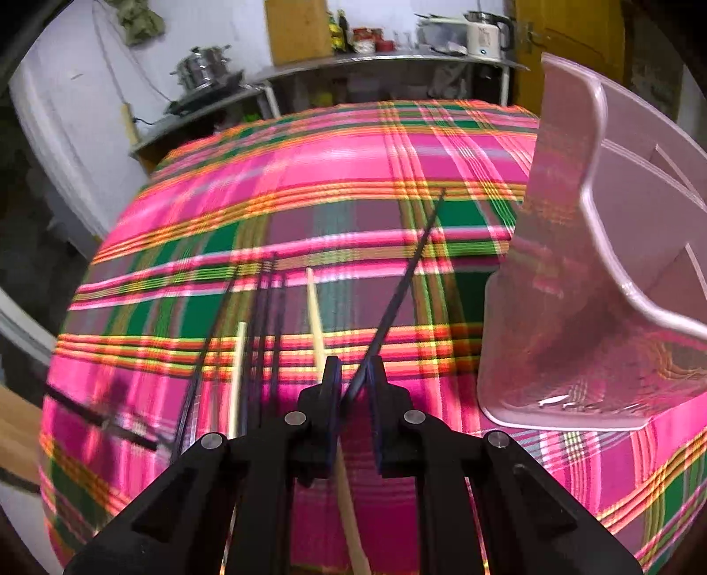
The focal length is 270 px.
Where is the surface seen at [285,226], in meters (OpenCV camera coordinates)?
(-0.053, -0.057, 0.211)

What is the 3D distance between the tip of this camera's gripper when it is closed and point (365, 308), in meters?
0.045

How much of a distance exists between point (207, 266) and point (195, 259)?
0.020 m

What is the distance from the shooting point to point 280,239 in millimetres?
205

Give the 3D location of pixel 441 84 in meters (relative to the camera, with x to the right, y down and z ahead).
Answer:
(0.459, -1.080, 1.019)

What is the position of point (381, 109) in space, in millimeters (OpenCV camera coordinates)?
(48, -297, 355)

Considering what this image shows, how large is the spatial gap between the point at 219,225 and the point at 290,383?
0.564ft

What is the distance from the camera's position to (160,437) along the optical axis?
0.132 metres

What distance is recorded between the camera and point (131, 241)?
266 mm

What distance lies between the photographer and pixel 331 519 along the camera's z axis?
0.327 feet

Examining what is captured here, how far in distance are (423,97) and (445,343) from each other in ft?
4.767

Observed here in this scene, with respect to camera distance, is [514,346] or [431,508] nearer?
[431,508]

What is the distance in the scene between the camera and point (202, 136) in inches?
40.02

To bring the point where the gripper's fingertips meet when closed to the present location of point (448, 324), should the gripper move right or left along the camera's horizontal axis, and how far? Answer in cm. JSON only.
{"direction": "right", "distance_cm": 5.5}

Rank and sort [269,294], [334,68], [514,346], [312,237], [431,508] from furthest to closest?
[334,68] → [312,237] → [269,294] → [514,346] → [431,508]

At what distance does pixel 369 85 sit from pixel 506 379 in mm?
1467

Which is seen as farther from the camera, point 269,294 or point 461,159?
point 461,159

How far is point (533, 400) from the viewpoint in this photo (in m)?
0.092

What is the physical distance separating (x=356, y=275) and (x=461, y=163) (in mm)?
171

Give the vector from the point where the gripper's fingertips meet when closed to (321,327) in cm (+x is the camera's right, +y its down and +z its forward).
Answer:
(-1.9, -1.8, 3.0)

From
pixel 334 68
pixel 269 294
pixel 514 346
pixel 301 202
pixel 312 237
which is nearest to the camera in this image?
pixel 514 346

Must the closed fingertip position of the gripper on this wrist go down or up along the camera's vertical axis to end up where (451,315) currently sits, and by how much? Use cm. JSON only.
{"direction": "up", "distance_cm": 2.6}

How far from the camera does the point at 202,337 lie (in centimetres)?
17.0

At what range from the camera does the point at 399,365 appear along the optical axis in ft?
0.461

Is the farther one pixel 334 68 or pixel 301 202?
pixel 334 68

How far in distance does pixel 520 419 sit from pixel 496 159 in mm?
258

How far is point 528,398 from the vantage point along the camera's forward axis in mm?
91
